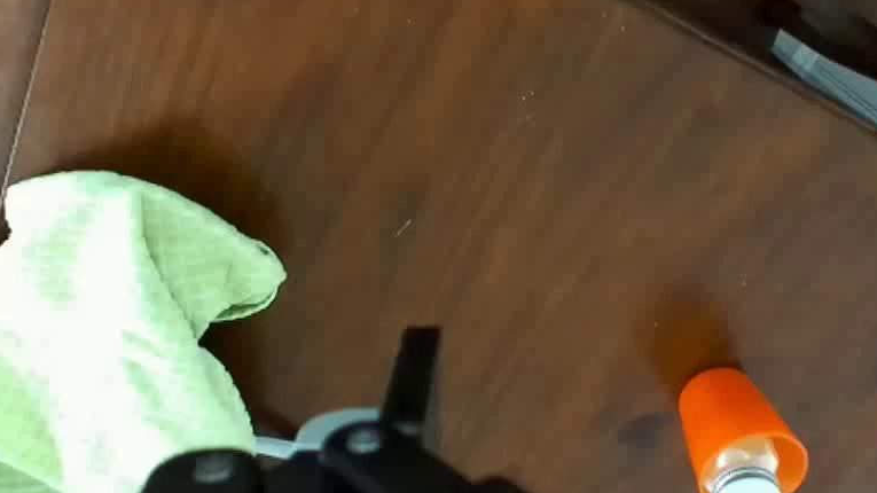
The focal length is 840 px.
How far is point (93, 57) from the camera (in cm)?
45.4
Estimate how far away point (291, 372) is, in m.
0.58
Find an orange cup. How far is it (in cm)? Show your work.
Pixel: (735, 422)
Edge pixels: (693, 477), (775, 411)
Size in the image = √((775 − 693)² + (477 − 411)²) = 105 px
Actual size ≈ 7.4 cm
Depth = focal length × actual size ÷ size in the image = 840 × 7.4 ÷ 105 = 59.2 cm
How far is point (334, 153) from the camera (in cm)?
50.4
